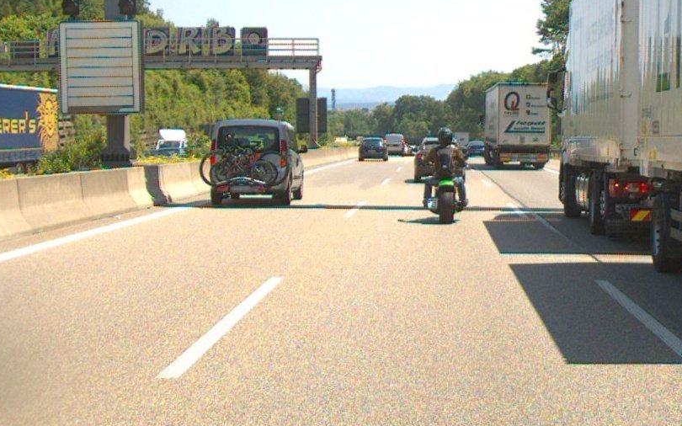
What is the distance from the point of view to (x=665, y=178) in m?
15.3

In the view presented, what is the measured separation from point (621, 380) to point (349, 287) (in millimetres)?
5829

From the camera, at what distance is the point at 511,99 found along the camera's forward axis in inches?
2510

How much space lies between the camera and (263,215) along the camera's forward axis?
27.1m

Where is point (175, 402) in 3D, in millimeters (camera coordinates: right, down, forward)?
(-940, 1038, 8015)

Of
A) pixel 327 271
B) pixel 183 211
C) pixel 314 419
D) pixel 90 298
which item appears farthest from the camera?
pixel 183 211

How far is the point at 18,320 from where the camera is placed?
11675 mm

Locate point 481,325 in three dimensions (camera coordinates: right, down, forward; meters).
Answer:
(1.14, 0.88, 11.09)

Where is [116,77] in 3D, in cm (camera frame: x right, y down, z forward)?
(-493, -285, 3051)

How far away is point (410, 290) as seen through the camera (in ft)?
45.3

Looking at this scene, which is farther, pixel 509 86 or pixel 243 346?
pixel 509 86

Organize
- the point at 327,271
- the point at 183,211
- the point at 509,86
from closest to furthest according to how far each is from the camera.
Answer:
the point at 327,271 → the point at 183,211 → the point at 509,86

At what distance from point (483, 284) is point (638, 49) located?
5.02 meters

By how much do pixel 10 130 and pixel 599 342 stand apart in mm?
50967

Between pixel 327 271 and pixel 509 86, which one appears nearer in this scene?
pixel 327 271

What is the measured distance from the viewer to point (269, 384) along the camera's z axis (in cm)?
848

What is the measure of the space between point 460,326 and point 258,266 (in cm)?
556

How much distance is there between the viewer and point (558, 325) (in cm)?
1119

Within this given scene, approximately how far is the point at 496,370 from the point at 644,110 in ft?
30.9

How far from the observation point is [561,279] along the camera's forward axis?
588 inches

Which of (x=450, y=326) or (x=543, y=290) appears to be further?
(x=543, y=290)

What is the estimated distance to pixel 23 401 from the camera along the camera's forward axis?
8.13 m

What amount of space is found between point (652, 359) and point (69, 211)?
15.4 meters
